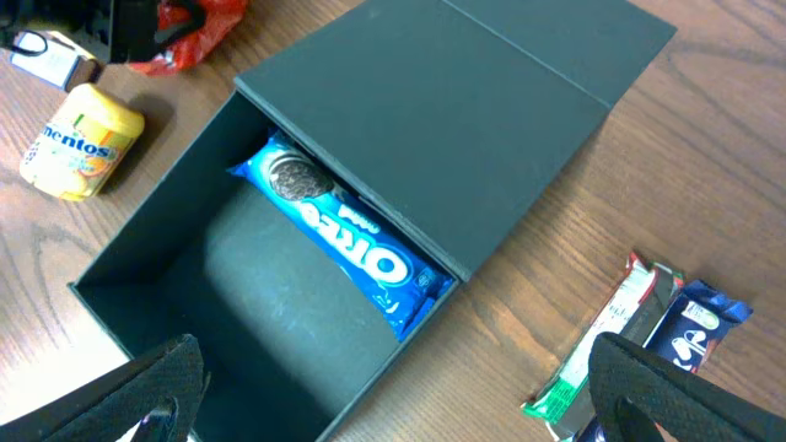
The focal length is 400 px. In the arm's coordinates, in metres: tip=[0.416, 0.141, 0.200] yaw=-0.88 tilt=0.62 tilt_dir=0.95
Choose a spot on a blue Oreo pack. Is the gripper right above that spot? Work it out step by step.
Blue Oreo pack: at (399, 281)
Going straight down, the gripper lands at: (432, 320)
Gap right in the picture ≈ -0.025 m
Gap up in the picture ≈ 0.022 m
Picture right, in the arm's axes = (cos(yaw), sin(yaw)) = (cos(-0.88), sin(-0.88)) = (0.637, -0.771)
Picture up, in the arm's axes = (-sin(yaw), cos(yaw)) = (0.771, 0.637)
Move = gap right × picture right + gap up × picture up = -0.025 × (0.637, -0.771) + 0.022 × (0.771, 0.637) = (0.001, 0.033) m
Target = tip + move = (0.416, 0.141) + (0.001, 0.033) = (0.417, 0.174) m
Distance to move = √(0.001² + 0.033²) = 0.033 m
Lined up (within 0.02 m)? 0.033 ≥ 0.02, so no
